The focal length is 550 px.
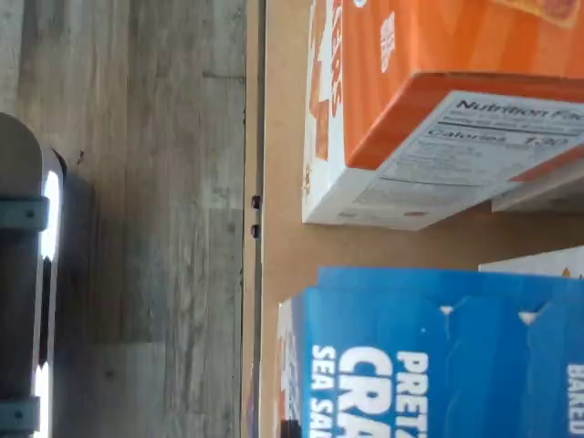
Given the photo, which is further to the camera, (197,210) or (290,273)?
(197,210)

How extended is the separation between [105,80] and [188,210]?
0.298m

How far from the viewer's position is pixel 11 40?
1056 millimetres

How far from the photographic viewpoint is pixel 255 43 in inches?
41.38

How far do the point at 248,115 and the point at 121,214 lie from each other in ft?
0.987

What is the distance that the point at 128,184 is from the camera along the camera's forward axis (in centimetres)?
104.0

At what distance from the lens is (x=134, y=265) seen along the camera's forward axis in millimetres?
1018

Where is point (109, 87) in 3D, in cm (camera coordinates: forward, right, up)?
(106.5, -36.7, 27.2)

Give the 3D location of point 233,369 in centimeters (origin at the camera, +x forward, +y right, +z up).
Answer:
(100.9, -12.2, -25.6)

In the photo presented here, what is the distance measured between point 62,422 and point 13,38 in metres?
0.719

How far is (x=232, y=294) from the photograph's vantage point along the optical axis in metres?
1.031

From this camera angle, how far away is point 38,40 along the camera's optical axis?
1063 millimetres

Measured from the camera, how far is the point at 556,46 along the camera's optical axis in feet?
0.405

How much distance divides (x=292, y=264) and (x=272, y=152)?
69 millimetres

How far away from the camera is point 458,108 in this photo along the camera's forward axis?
140mm

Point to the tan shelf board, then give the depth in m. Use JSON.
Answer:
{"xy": [282, 246], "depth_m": 0.325}

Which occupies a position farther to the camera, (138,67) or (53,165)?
(138,67)

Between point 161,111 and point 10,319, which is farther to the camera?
point 161,111
